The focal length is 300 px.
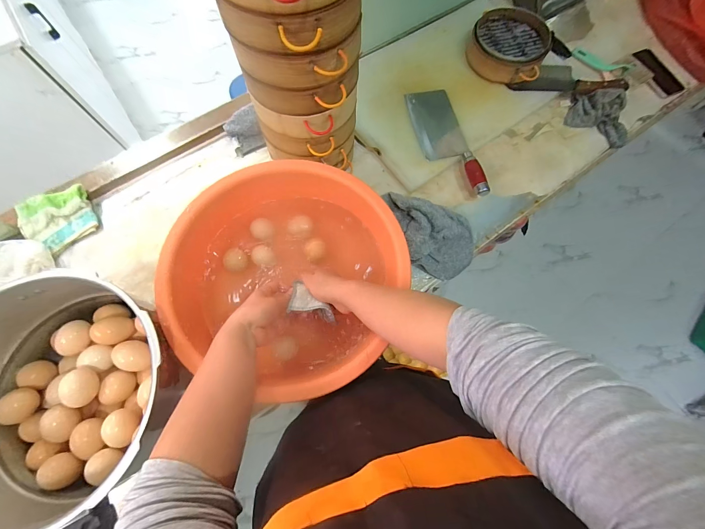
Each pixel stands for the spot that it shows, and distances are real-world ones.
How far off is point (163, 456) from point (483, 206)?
0.65 meters

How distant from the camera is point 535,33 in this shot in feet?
2.35

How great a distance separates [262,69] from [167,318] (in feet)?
1.17

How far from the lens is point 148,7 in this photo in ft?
5.75

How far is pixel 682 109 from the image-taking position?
1.70m

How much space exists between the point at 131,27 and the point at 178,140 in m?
1.70

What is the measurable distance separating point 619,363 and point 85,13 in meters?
3.26

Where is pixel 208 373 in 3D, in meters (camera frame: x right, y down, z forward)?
(-0.159, 0.121, 0.334)

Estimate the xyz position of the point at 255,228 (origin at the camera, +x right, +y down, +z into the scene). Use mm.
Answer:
(-175, -65, 545)

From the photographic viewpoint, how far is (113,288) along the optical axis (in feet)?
1.26

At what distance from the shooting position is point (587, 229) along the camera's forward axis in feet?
4.37

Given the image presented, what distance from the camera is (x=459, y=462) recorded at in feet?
0.67

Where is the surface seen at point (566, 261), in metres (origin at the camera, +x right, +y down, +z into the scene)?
(0.974, -0.015, 1.374)

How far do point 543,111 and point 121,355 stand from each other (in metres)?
0.98

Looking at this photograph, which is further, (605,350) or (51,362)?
(605,350)

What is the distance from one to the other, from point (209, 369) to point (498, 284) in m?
1.37

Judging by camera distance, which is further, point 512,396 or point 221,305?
point 221,305

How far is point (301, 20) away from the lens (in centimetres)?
33.6

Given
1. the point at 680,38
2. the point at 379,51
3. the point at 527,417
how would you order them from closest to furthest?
the point at 527,417 → the point at 379,51 → the point at 680,38

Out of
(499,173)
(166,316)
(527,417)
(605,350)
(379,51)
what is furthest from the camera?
(605,350)

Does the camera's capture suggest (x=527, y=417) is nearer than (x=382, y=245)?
Yes

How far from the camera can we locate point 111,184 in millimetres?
611

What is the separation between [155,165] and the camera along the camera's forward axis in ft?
2.07
